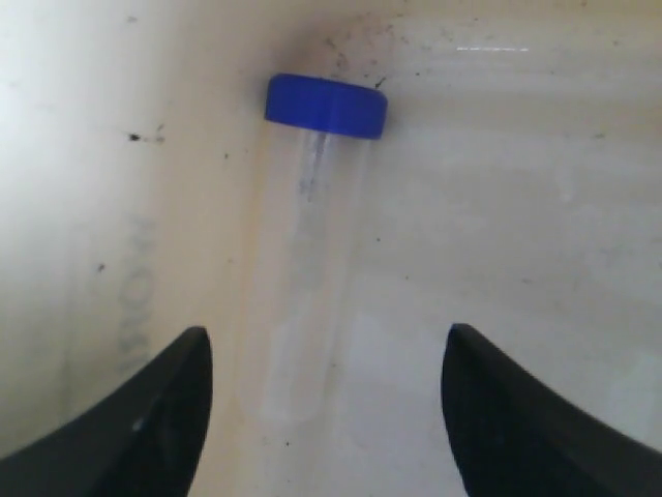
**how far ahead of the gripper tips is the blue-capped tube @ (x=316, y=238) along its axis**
5.3 centimetres

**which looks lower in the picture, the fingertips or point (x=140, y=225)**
the fingertips

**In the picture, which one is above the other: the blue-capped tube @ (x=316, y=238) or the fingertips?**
the blue-capped tube @ (x=316, y=238)

